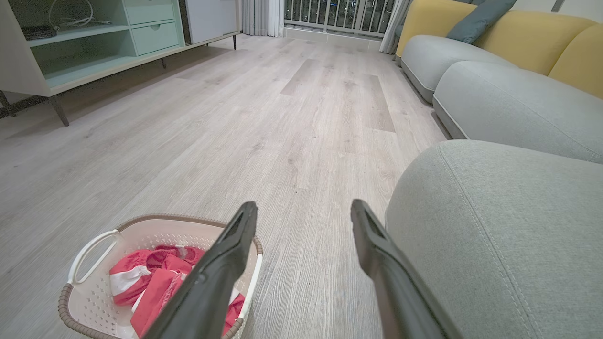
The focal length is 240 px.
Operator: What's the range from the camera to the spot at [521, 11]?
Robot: 177 cm.
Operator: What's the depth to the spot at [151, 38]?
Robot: 140 cm.
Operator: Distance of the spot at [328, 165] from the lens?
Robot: 99 cm.
